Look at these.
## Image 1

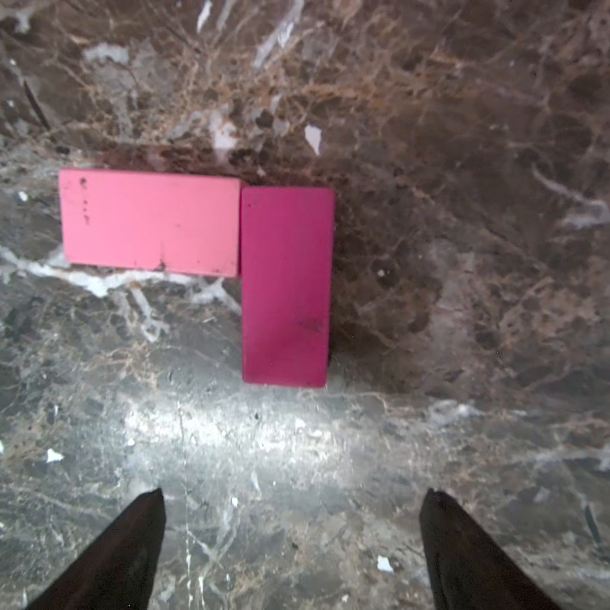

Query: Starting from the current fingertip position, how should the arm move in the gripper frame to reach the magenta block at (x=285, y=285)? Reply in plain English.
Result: Estimate: 0.2 centimeters to the left, 4.7 centimeters up and 3.9 centimeters forward.
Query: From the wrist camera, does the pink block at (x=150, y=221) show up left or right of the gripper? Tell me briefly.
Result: Left, no doubt.
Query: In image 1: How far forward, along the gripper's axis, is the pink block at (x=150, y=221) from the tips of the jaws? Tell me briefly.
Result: Around 4.8 centimeters to go.
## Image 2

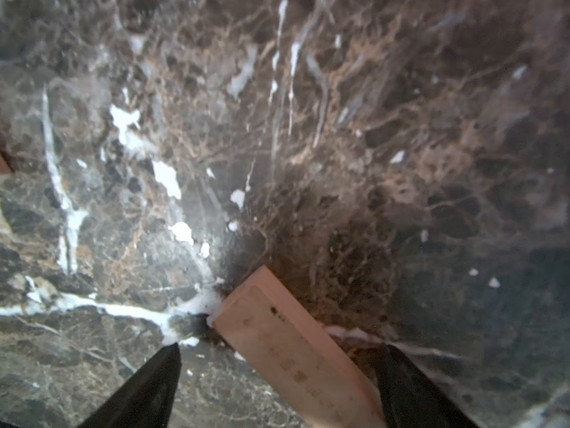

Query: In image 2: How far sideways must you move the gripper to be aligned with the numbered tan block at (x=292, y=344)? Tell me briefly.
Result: 0.5 centimeters to the right, roughly.
